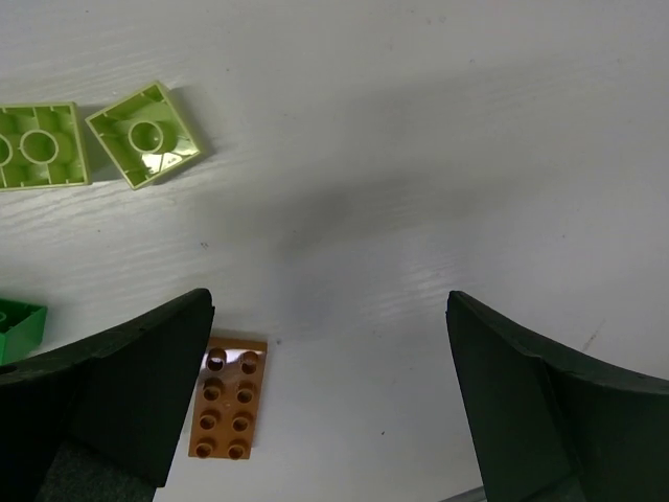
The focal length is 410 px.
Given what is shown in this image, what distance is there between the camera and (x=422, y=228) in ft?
0.698

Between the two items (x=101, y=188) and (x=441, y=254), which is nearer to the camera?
(x=101, y=188)

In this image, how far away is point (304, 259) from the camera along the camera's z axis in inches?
8.07

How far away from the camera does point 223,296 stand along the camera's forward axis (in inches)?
7.94

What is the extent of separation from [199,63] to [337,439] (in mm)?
205

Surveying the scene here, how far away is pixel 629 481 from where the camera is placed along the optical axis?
0.059 m

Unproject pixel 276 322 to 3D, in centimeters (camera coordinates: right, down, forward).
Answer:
(-3.4, 3.8, 21.0)

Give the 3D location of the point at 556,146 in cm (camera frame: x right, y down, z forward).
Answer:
(11.3, -5.4, 21.7)

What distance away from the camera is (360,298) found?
8.47 inches

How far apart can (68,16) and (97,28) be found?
11 mm

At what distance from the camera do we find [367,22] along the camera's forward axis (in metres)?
0.186

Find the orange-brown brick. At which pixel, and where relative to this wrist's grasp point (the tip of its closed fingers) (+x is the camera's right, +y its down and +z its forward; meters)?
(230, 397), offset (-0.051, 0.056, 0.056)

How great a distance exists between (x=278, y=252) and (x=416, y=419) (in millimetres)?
128

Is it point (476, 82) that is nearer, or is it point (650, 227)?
point (476, 82)

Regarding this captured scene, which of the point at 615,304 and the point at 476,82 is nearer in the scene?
the point at 476,82

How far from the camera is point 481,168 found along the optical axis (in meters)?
0.212

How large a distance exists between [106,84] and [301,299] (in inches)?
5.12

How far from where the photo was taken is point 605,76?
0.699 ft
